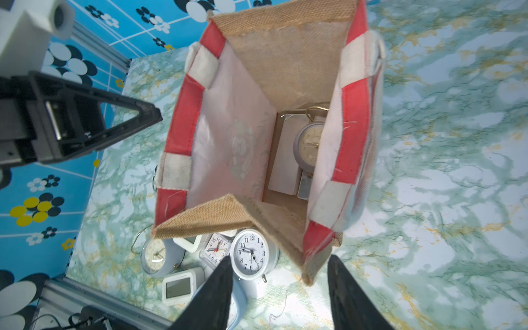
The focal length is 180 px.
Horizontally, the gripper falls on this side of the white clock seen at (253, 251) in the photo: right
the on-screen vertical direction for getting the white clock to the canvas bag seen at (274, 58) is up
